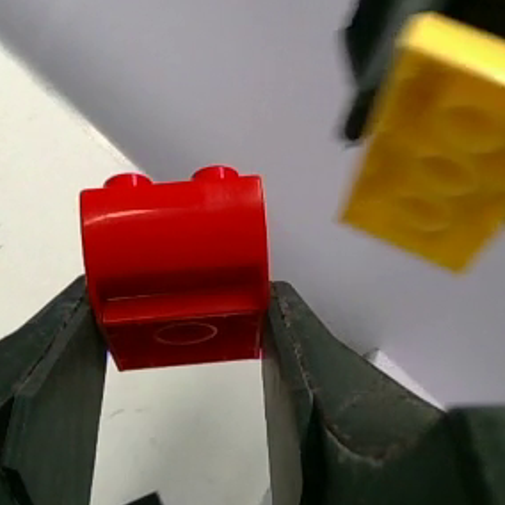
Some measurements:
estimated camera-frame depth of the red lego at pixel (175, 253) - 121 millimeters
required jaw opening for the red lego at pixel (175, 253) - 32 millimeters
